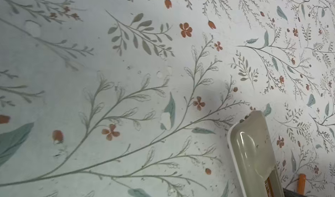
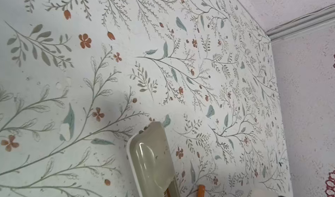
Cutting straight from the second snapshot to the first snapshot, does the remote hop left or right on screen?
right
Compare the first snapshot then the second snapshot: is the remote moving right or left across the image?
left
